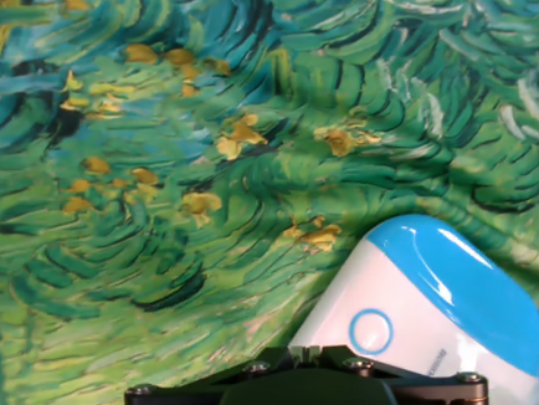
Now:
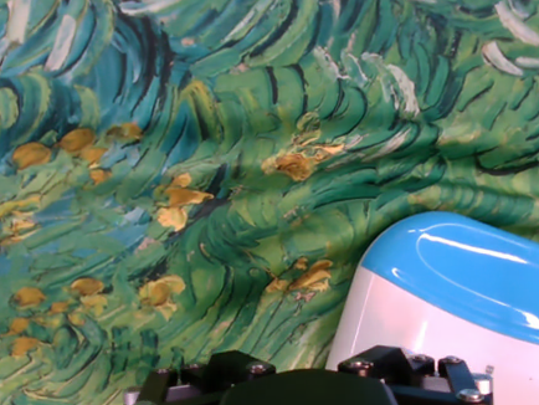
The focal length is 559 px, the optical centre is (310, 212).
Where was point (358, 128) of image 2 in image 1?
[394, 131]
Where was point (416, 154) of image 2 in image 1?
[430, 169]
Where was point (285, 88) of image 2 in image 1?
[347, 80]
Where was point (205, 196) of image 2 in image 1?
[260, 140]
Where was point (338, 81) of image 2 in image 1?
[388, 91]
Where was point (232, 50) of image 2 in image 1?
[317, 36]
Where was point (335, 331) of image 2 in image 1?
[326, 288]
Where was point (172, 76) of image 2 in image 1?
[266, 38]
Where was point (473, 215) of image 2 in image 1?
[461, 231]
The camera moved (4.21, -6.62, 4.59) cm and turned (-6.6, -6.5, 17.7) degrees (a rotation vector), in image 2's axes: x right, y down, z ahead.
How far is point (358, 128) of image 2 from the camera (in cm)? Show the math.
Same point in image 1: (394, 131)
Lens distortion: small
With the camera's turn undone = (394, 131) rotated by (6.6, 6.5, -17.7) degrees = (422, 29)
Parallax in y = 29 - 128 = -99 px
Pixels from centre = 29 - 212 = -183 px
Depth = (focal length · move down - pixels from centre · move ahead) / parallax = (559 · (-6.62) - (-183) · 4.59) / (-99) = (-3700.58 - (-839.97)) / (-99) = -2860.61 / (-99) = 28.9 cm
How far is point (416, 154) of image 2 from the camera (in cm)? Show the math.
Same point in image 1: (430, 169)
Lens distortion: small
With the camera's turn undone = (430, 169) rotated by (6.6, 6.5, -17.7) degrees = (470, 55)
Parallax in y = 55 - 154 = -99 px
Pixels from centre = 55 - 212 = -157 px
Depth = (focal length · move down - pixels from centre · move ahead) / parallax = (559 · (-6.62) - (-157) · 4.59) / (-99) = (-3700.58 - (-720.63)) / (-99) = -2979.95 / (-99) = 30.1 cm
